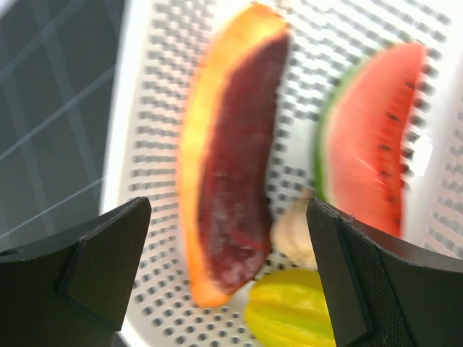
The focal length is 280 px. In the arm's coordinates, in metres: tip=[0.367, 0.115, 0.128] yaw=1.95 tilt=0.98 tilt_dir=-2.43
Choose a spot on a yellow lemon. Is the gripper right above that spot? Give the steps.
Yellow lemon: at (289, 311)
Spot straight below the gripper: (283, 197)
Offset right in the picture ≈ 0.016 m
Offset up in the picture ≈ -0.079 m
Picture right, in the arm's axes = (cos(yaw), sin(yaw)) = (cos(1.95), sin(1.95)) = (-0.370, 0.929)
Picture up, in the arm's axes = (-sin(yaw), cos(yaw)) = (-0.929, -0.370)
Move = offset right × picture right + offset up × picture up = 0.016 × (-0.370, 0.929) + (-0.079) × (-0.929, -0.370) = (0.067, 0.044) m
Target = tip + move = (0.367, 0.115) + (0.067, 0.044) = (0.434, 0.159) m
Length of the move = √(0.067² + 0.044²) = 0.080 m
Lined up (within 0.02 m)? 0.080 ≥ 0.02, so no
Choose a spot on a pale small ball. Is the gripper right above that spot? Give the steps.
Pale small ball: at (293, 231)
Spot straight below the gripper: (283, 197)
Offset right in the picture ≈ 0.017 m
Offset up in the picture ≈ -0.023 m
Picture right, in the arm's axes = (cos(yaw), sin(yaw)) = (cos(1.95), sin(1.95)) = (-0.370, 0.929)
Picture up, in the arm's axes = (-sin(yaw), cos(yaw)) = (-0.929, -0.370)
Move = offset right × picture right + offset up × picture up = 0.017 × (-0.370, 0.929) + (-0.023) × (-0.929, -0.370) = (0.015, 0.024) m
Target = tip + move = (0.367, 0.115) + (0.015, 0.024) = (0.382, 0.139) m
Length of the move = √(0.015² + 0.024²) = 0.028 m
Lined up (within 0.02 m)? 0.028 ≥ 0.02, so no
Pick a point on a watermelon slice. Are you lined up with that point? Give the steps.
Watermelon slice: at (376, 138)
Spot straight below the gripper: (283, 197)
Offset right in the picture ≈ 0.072 m
Offset up in the picture ≈ 0.043 m
Picture right, in the arm's axes = (cos(yaw), sin(yaw)) = (cos(1.95), sin(1.95)) = (-0.370, 0.929)
Picture up, in the arm's axes = (-sin(yaw), cos(yaw)) = (-0.929, -0.370)
Move = offset right × picture right + offset up × picture up = 0.072 × (-0.370, 0.929) + 0.043 × (-0.929, -0.370) = (-0.067, 0.051) m
Target = tip + move = (0.367, 0.115) + (-0.067, 0.051) = (0.300, 0.166) m
Length of the move = √((-0.067)² + 0.051²) = 0.084 m
Lined up (within 0.02 m)? 0.084 ≥ 0.02, so no
